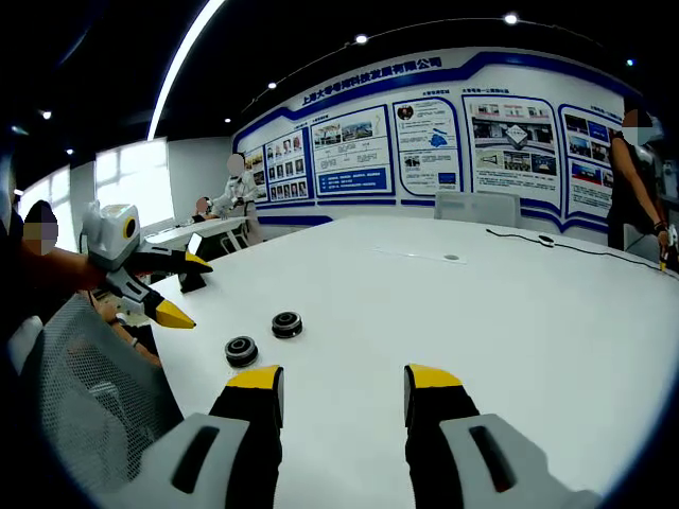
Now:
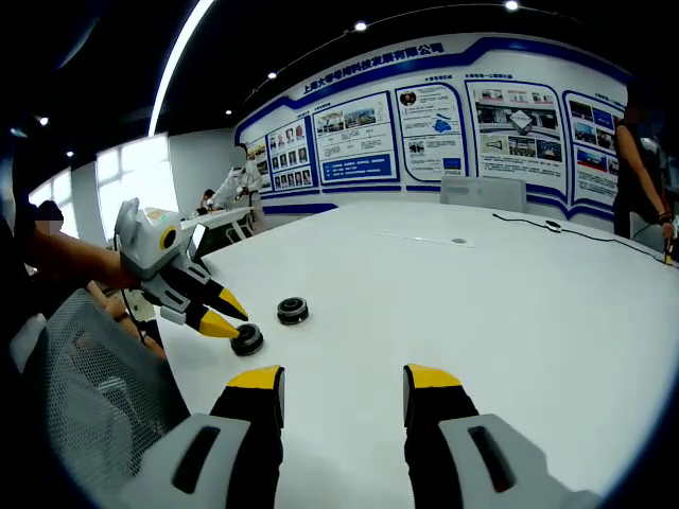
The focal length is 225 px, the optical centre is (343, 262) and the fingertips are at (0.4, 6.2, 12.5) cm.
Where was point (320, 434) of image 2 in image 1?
[318, 443]
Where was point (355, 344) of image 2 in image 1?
[349, 357]
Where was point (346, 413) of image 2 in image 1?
[343, 422]
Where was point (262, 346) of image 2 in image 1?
[257, 358]
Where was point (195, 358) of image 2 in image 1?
[190, 367]
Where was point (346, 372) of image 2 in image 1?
[341, 384]
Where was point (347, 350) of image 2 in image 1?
[341, 363]
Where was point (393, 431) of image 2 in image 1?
[389, 439]
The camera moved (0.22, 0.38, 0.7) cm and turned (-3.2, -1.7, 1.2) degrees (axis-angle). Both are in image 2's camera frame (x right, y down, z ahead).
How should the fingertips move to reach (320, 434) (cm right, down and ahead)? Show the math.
In image 1: (318, 443)
Lens distortion: too large to triangulate
Depth by eye ~ 14.0 cm
Right of the camera ~ -1.8 cm
Down from the camera ~ 13.7 cm
Offset = (right, down, depth) - fingertips = (-1.8, 13.7, 14.0) - (0.4, 6.2, 12.5) = (-2.2, 7.5, 1.5) cm
Between the fingers? no
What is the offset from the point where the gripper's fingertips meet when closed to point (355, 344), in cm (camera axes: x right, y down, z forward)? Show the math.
In image 1: (349, 357)
Lens distortion: small
Without the rotation = (349, 357) rotated by (3.2, 1.7, -1.2) degrees = (357, 342)
Shift in x = 357 - 355 = 2 px, too small to triangulate
Depth by eye ~ 24.1 cm
Right of the camera ~ 1.4 cm
Down from the camera ~ 9.2 cm
Offset = (right, down, depth) - fingertips = (1.4, 9.2, 24.1) - (0.4, 6.2, 12.5) = (1.0, 3.0, 11.6) cm
Between the fingers? no
